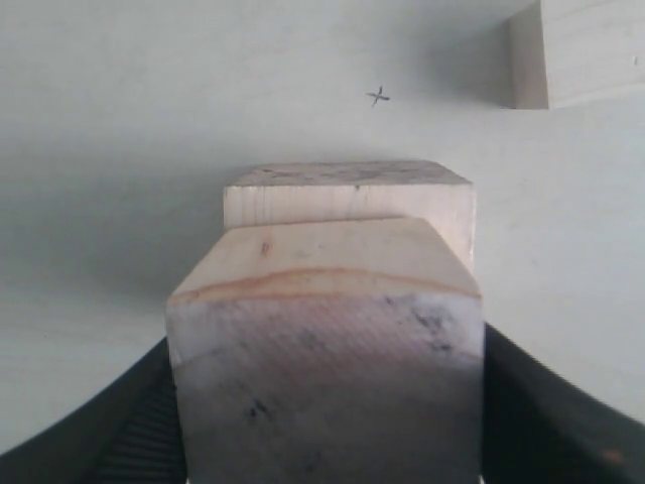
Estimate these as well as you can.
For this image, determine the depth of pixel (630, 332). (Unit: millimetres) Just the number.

238

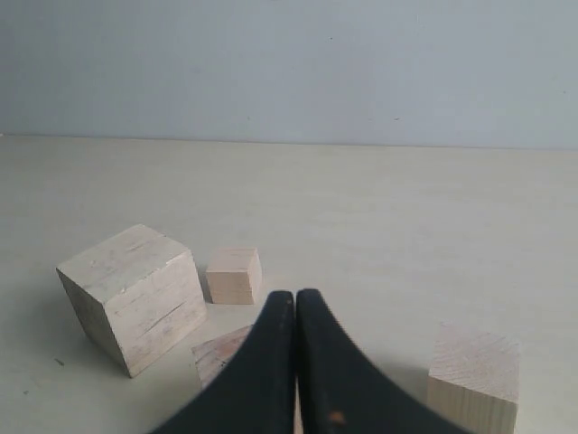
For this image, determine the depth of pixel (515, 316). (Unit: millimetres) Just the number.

370

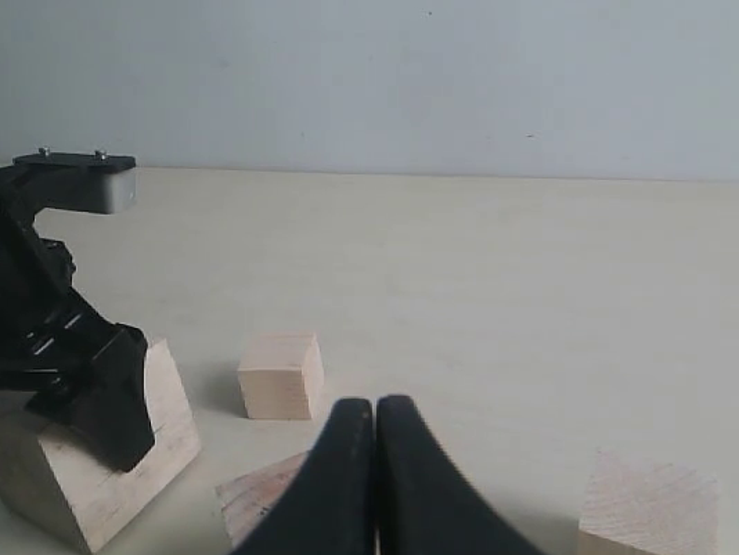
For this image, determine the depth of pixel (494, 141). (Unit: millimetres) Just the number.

688

